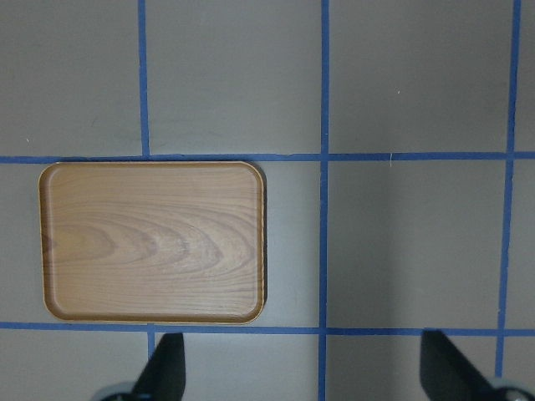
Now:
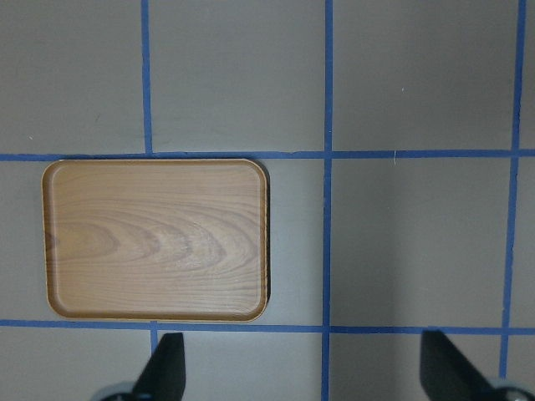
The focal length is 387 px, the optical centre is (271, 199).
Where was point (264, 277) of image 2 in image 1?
[261, 279]
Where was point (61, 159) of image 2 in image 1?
[58, 161]
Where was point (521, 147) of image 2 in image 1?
[516, 149]
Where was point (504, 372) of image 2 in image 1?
[500, 372]
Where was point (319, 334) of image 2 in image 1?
[316, 336]
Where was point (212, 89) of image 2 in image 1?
[209, 92]
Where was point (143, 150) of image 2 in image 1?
[140, 153]
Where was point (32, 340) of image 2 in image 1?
[29, 342]
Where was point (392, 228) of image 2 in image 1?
[388, 230]
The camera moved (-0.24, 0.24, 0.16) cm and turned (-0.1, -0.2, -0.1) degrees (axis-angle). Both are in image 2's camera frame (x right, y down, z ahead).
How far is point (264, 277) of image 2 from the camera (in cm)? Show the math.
Same point in image 1: (261, 279)
Lens distortion: small
Without the rotation = (261, 279) rotated by (0.1, 0.2, 0.1) degrees = (262, 278)
Parallax in x = 262 - 264 = -2 px, too small to triangulate
Depth ≈ 53.0 cm
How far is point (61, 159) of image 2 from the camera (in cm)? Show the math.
Same point in image 1: (58, 161)
Lens distortion: small
Without the rotation = (58, 161) rotated by (0.1, 0.2, 0.1) degrees = (60, 160)
Parallax in x = 60 - 61 = -1 px, too small to triangulate
Depth ≈ 53.3 cm
